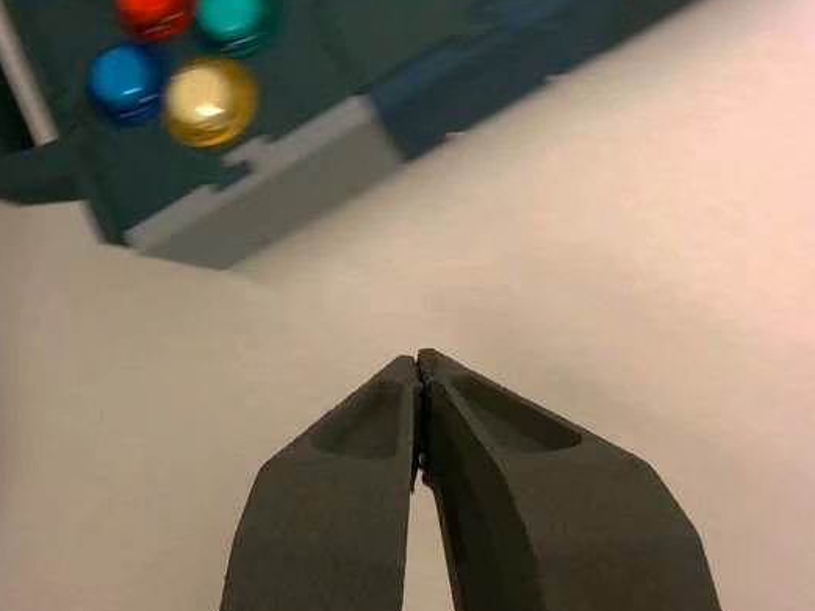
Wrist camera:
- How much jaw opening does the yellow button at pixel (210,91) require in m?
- About 0.03 m.
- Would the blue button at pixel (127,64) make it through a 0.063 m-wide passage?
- yes
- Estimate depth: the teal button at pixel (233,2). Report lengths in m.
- Looks like 0.23 m.
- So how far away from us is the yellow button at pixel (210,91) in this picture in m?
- Close to 0.23 m.
